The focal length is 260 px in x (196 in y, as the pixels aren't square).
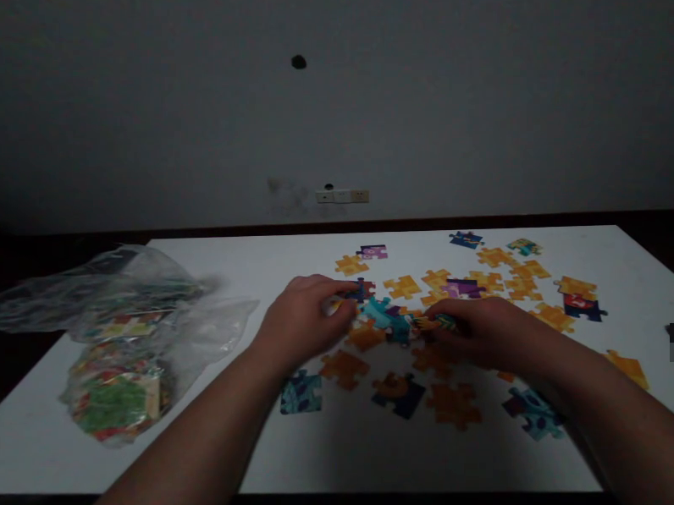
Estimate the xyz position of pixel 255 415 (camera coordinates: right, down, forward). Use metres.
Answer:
(-0.078, 0.211, 0.249)

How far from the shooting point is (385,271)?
41.6 centimetres

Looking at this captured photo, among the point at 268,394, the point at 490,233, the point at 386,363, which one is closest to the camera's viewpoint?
the point at 268,394

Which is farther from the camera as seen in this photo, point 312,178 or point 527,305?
point 312,178

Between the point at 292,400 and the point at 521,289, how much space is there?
0.361 meters

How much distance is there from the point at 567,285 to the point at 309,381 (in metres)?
0.400

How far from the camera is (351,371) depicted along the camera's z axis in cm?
29.6

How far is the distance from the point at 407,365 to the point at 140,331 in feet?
1.089

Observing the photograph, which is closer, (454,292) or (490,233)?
(454,292)

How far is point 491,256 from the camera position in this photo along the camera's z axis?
0.412 meters

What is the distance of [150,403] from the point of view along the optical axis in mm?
285

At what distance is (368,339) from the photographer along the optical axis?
32.5cm

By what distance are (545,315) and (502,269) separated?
0.349ft

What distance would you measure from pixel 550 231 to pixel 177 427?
0.623m

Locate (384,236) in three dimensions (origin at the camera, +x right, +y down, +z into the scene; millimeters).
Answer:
(92, -38, 488)

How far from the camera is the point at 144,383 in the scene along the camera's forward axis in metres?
0.291

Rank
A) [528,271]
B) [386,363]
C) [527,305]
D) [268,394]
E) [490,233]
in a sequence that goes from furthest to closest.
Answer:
[490,233] > [528,271] > [527,305] > [386,363] > [268,394]

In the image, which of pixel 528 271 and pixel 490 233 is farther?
pixel 490 233

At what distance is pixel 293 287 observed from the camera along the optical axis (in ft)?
1.036

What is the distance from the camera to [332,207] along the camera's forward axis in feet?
4.381

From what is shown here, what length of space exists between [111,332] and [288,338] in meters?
0.233

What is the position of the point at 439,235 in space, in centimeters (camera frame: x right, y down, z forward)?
(19.2, -4.2, 47.0)

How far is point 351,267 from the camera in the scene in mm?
433
